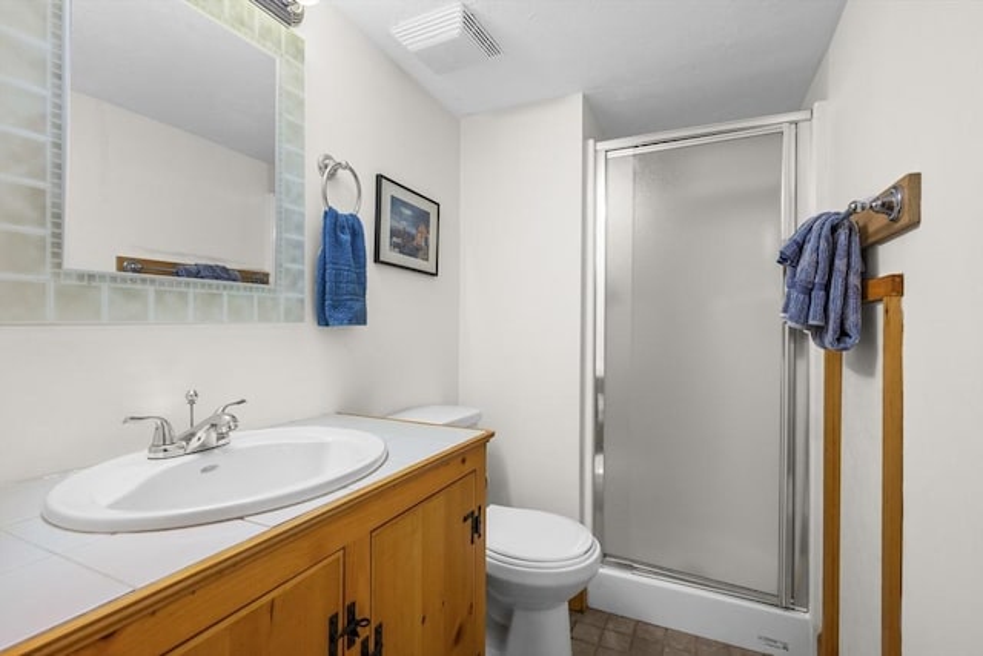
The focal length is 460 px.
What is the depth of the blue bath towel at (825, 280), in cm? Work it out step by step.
Edges: (824, 211), (832, 350)
True span ≈ 37.7 cm
Span in the image = √((832 - 824)² + (350 - 211)²) = 139 px
Depth = focal length · true span / span in the image = 460 · 37.7 / 139 = 124.8 cm
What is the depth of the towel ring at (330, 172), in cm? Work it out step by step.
Edges: (322, 154), (358, 214)
True span ≈ 22.6 cm
Span in the image = √((358 - 322)² + (214 - 154)²) = 70 px
Depth = focal length · true span / span in the image = 460 · 22.6 / 70 = 148.5 cm
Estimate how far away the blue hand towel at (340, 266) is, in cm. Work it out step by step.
Edges: (341, 212), (340, 327)
True span ≈ 36.3 cm
Span in the image = √((341 - 340)² + (327 - 212)²) = 115 px
Depth = focal length · true span / span in the image = 460 · 36.3 / 115 = 145.2 cm
